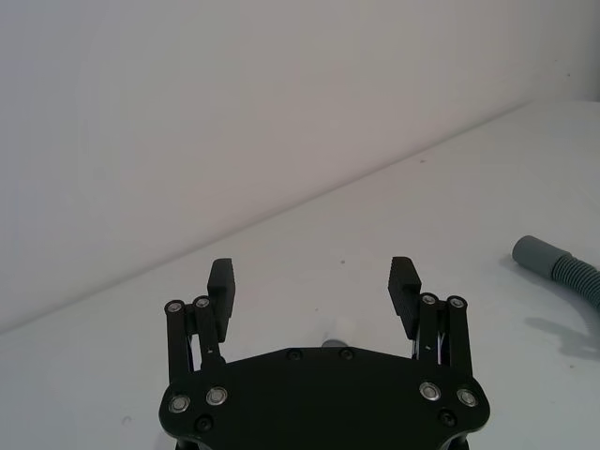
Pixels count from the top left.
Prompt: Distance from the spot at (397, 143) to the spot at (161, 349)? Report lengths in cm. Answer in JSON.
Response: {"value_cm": 49.0}

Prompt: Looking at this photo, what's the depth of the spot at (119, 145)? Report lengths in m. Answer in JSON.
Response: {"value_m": 0.408}

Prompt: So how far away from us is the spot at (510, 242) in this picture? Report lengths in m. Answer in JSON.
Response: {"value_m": 0.402}

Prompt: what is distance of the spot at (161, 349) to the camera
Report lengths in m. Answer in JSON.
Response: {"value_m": 0.388}

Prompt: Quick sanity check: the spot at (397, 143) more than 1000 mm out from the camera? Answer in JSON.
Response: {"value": false}

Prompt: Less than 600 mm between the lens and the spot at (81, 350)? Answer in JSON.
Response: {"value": true}

